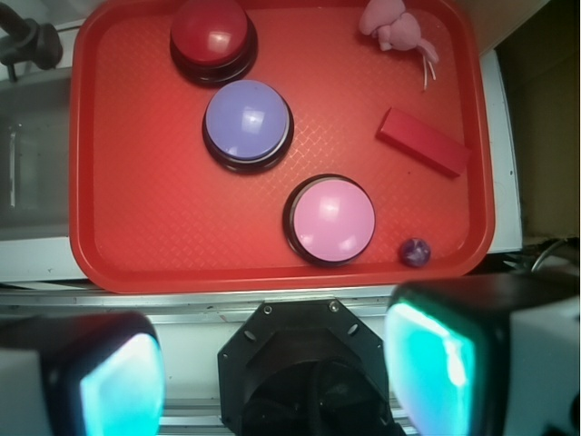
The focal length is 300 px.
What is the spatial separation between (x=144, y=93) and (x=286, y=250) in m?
0.21

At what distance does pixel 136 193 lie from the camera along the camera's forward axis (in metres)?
0.29

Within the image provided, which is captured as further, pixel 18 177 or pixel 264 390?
pixel 18 177

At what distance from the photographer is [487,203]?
0.28m

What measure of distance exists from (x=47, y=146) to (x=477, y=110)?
17.44 inches

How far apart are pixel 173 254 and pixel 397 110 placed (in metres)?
0.26

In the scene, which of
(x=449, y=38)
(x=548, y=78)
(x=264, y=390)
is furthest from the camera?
(x=449, y=38)

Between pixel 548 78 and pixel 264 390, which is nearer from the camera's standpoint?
pixel 264 390

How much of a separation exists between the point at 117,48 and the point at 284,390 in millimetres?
358

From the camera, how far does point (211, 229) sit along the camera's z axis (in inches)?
11.56

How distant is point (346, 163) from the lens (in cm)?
29.5

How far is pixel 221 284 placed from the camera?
0.28 m

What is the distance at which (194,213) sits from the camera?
294mm

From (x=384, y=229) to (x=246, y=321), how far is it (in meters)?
0.16

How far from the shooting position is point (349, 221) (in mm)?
260

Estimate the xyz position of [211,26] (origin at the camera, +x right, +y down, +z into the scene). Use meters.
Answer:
(-0.059, -0.181, 0.268)

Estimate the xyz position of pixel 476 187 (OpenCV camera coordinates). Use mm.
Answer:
(200, -35, 288)

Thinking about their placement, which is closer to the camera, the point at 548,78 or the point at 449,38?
the point at 548,78

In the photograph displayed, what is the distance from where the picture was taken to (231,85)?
263 mm

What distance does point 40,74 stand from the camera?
29.9 centimetres

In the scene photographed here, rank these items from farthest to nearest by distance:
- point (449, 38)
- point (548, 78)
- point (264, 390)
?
point (449, 38)
point (548, 78)
point (264, 390)

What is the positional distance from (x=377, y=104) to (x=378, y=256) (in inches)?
6.02

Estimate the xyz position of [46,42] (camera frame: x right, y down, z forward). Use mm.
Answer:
(-241, -190, 285)
